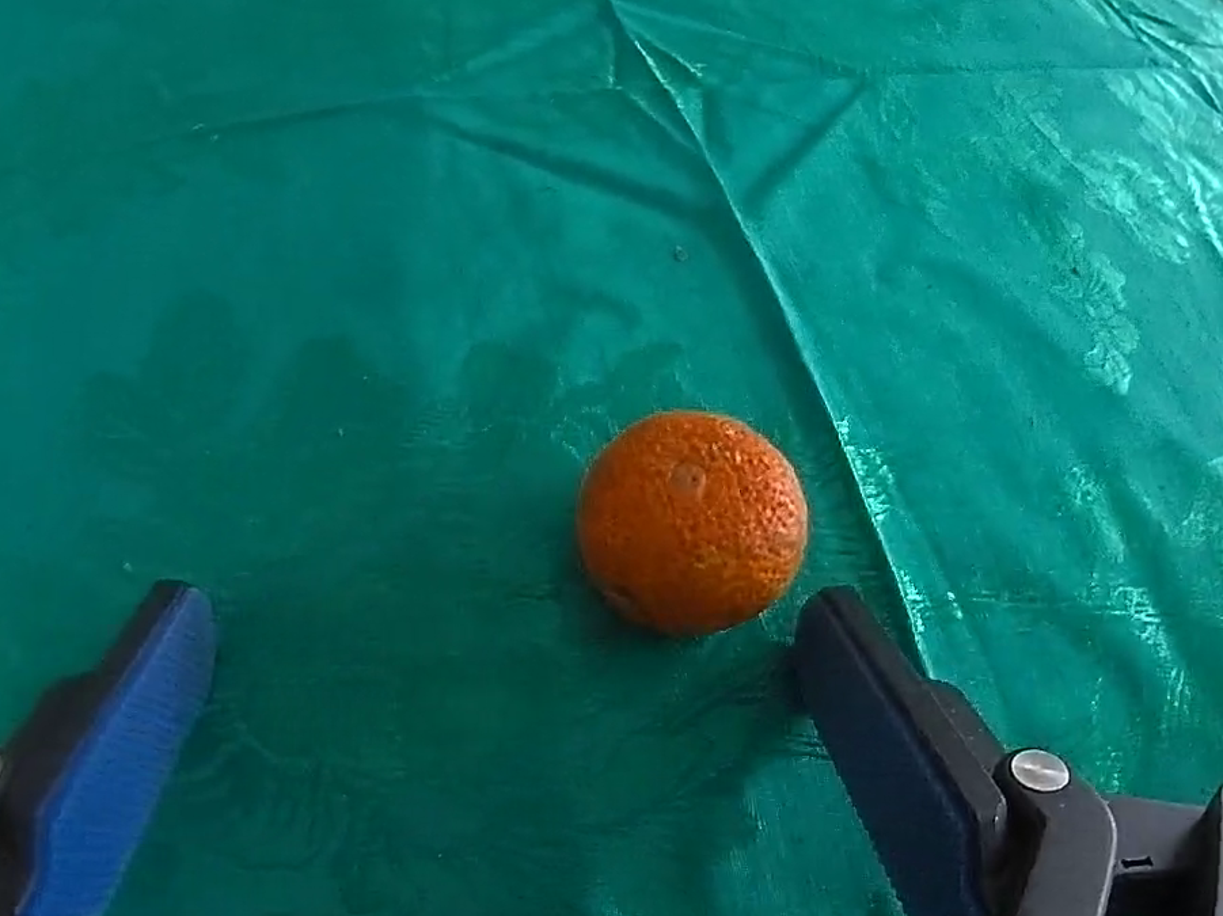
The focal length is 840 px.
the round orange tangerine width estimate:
3 centimeters
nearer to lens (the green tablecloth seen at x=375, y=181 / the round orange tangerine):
the round orange tangerine
